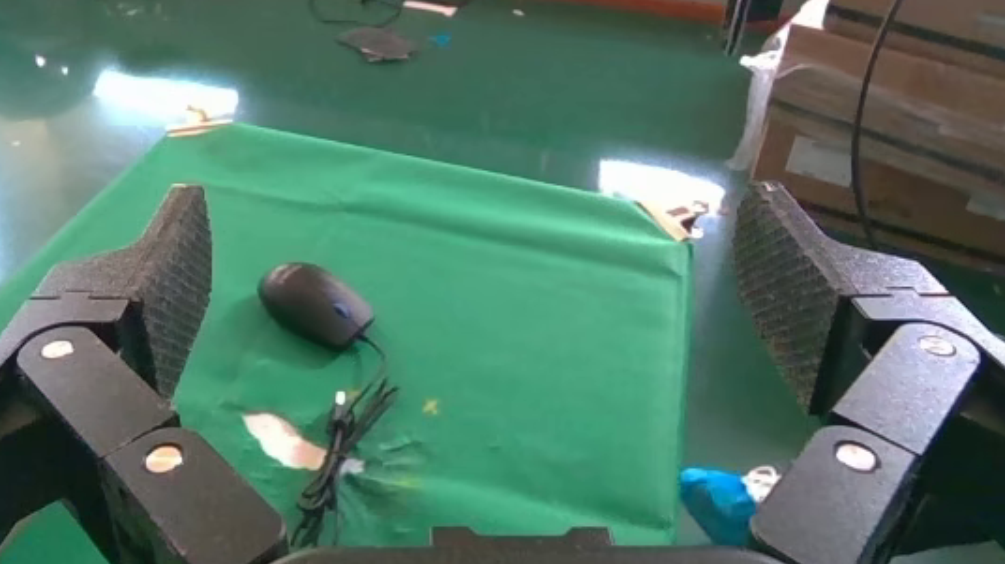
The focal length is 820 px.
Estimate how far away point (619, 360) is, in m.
0.663
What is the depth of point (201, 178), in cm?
83.7
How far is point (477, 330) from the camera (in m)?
0.683
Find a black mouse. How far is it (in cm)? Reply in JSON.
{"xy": [314, 304], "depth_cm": 65.7}
